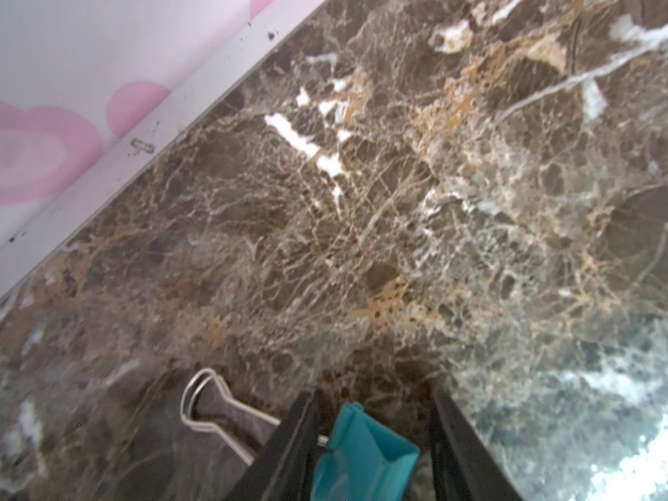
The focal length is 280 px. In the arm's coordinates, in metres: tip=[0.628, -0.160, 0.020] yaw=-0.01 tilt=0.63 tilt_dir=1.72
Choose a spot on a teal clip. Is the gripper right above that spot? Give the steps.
Teal clip: pixel (363, 450)
Going straight down, the gripper lands at: (373, 407)
Offset right in the image ≈ -0.002 m
Offset up in the image ≈ -0.009 m
Image right, in the arm's axes = (cos(yaw), sin(yaw)) = (cos(-0.01), sin(-0.01)) = (1.000, -0.010)
Image up, in the arm's axes = (-sin(yaw), cos(yaw)) = (0.010, 1.000)
Move = offset right × image right + offset up × image up = -0.002 × (1.000, -0.010) + (-0.009) × (0.010, 1.000) = (-0.002, -0.009) m
Goal = tip + move = (0.628, -0.160) + (-0.002, -0.009) = (0.626, -0.169) m
Length of the move = √((-0.002)² + (-0.009)²) = 0.009 m
Lined up (within 0.02 m)? 0.009 < 0.02, so yes
